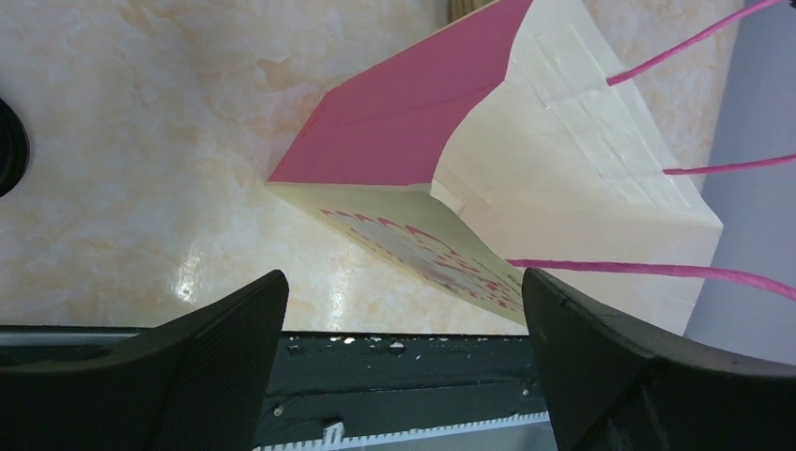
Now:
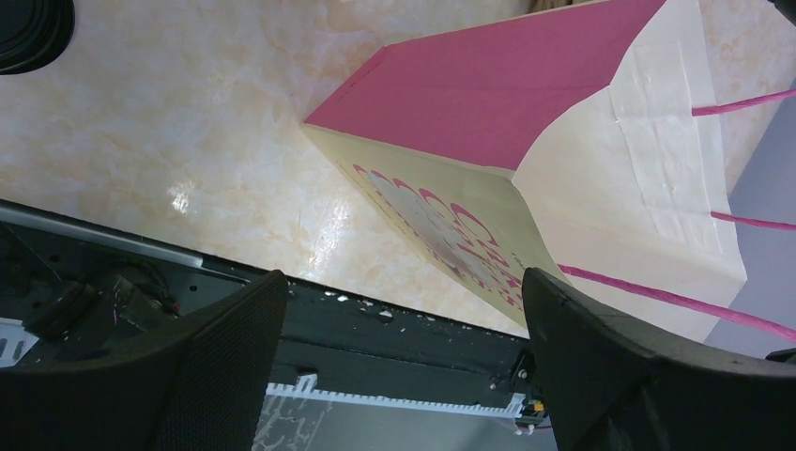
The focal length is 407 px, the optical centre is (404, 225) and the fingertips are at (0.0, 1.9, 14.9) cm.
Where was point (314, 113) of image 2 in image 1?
[276, 170]
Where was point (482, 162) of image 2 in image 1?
[406, 182]
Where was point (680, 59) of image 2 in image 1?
[577, 38]
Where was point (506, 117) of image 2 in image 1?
[423, 133]
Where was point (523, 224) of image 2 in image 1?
[460, 229]
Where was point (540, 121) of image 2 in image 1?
[449, 130]
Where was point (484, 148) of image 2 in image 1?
[407, 168]
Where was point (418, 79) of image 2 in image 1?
[354, 115]
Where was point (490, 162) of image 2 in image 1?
[411, 180]
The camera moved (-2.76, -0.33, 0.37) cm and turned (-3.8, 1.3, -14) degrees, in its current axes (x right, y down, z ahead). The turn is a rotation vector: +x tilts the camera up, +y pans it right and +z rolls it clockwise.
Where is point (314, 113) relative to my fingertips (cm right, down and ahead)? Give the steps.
Same point in image 1: (276, 170)
Lens distortion: small
Without the rotation = (276, 170) rotated by (3.8, -1.3, 14) degrees = (285, 111)
Disparity in x = 285 − 314 = -29 px
Pixels from centre = 285 − 404 = -119 px
Depth = (focal length × move right − pixels from centre × move ahead) / disparity = (407 × (-2.76) − (-119) × 0.37) / (-29) = (-1123.32 − (-44.03)) / (-29) = -1079.29 / (-29) = 37.2 cm
Right of the camera = (x − centre x) × depth / focal length = (314 − 404) × 37.2 / 407 = -8.2 cm
Down from the camera = (y − centre y) × depth / focal length = (113 − 225) × 37.2 / 407 = -10.2 cm
Offset = (right, down, depth) − fingertips = (-8.2, -10.2, 37.2) − (0.0, 1.9, 14.9) = (-8.2, -12.1, 22.3) cm
Would the fingertips close on that exact spot? no
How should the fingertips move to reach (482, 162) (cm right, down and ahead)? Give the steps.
Same point in image 1: (406, 182)
Lens distortion: small
Without the rotation = (406, 182) rotated by (3.8, -1.3, 14) degrees = (411, 155)
Disparity in x = 411 − 482 = -71 px
Pixels from centre = 411 − 404 = 7 px
Depth = (focal length × move right − pixels from centre × move ahead) / disparity = (407 × (-2.76) − 7 × 0.37) / (-71) = (-1123.32 − 2.59) / (-71) = -1125.91 / (-71) = 15.9 cm
Right of the camera = (x − centre x) × depth / focal length = (482 − 404) × 15.9 / 407 = 3.0 cm
Down from the camera = (y − centre y) × depth / focal length = (162 − 225) × 15.9 / 407 = -2.5 cm
Offset = (right, down, depth) − fingertips = (3.0, -2.5, 15.9) − (0.0, 1.9, 14.9) = (3.0, -4.4, 1.0) cm
Would the fingertips close on that exact spot? no
